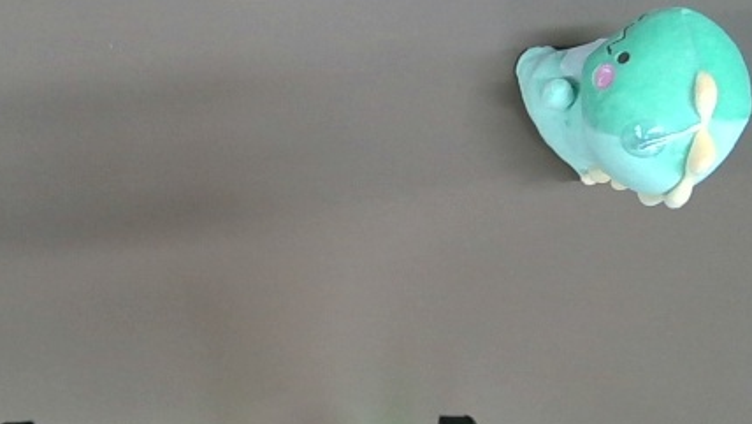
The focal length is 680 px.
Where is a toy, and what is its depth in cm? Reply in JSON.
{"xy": [643, 109], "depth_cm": 43.6}
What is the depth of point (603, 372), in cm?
69.5
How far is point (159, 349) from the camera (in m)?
0.693
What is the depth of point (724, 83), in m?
0.422
